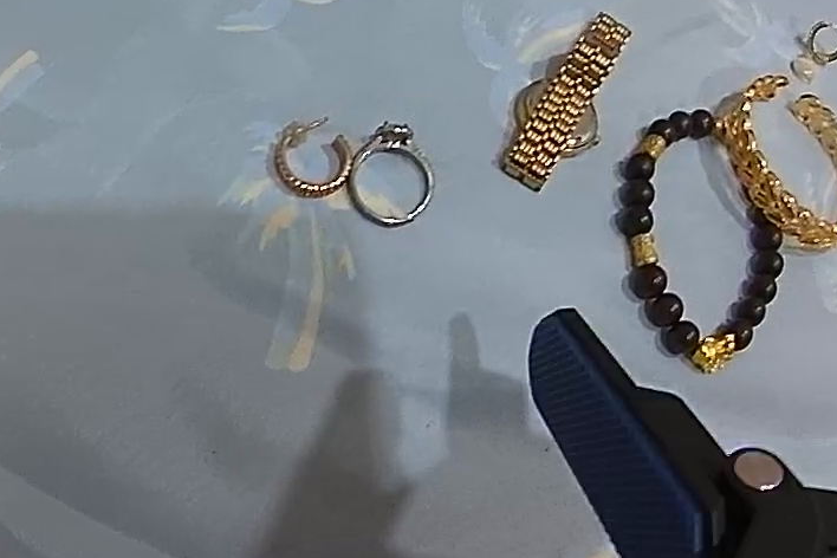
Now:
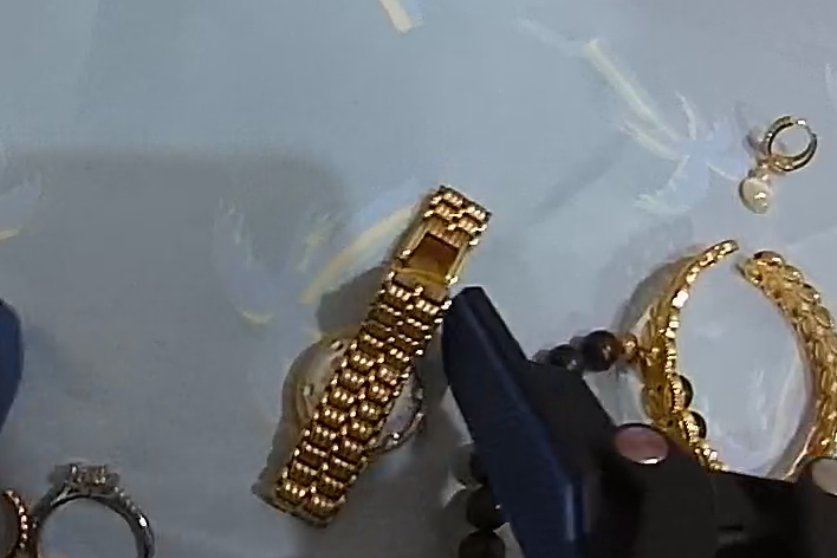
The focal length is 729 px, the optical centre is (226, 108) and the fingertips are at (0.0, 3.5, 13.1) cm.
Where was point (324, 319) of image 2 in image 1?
[533, 74]
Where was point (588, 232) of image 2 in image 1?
[692, 55]
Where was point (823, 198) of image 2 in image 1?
out of view
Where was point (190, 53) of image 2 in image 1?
out of view
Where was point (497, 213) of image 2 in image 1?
[635, 33]
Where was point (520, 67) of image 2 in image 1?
out of view
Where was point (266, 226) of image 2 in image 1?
[493, 18]
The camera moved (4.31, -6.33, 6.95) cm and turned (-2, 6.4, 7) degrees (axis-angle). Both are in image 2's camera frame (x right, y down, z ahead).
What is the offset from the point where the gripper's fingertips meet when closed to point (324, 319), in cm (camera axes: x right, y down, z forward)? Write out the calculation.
Same point in image 1: (533, 74)
Lens distortion: significant, but it mostly cancels in the depth
Without the rotation = (533, 74) rotated by (2, -6.4, -7) degrees = (434, 19)
Parallax in y = 19 − 319 = -300 px
Pixels from centre = 19 − 108 = -89 px
Depth = (focal length × move down − pixels from centre × move ahead) ÷ parallax = (729 × (-6.33) − (-89) × 6.95) ÷ (-300) = (-4614.57 − (-618.55)) ÷ (-300) = -3996.02 ÷ (-300) = 13.3 cm
Right of the camera ≈ 1.8 cm
Down from the camera ≈ 4.0 cm
From the fingertips = (right, down, depth) − fingertips = (1.8, 4.0, 13.3) − (0.0, 3.5, 13.1) = (1.8, 0.5, 0.2) cm
Between the fingers? yes
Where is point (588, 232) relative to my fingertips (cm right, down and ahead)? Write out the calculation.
Same point in image 1: (692, 55)
Lens distortion: too large to triangulate
Estimated depth ≈ 13.6 cm
Right of the camera ≈ 7.5 cm
Down from the camera ≈ 2.6 cm
From the fingertips = (right, down, depth) − fingertips = (7.5, 2.6, 13.6) − (0.0, 3.5, 13.1) = (7.5, -0.9, 0.5) cm
Between the fingers? no
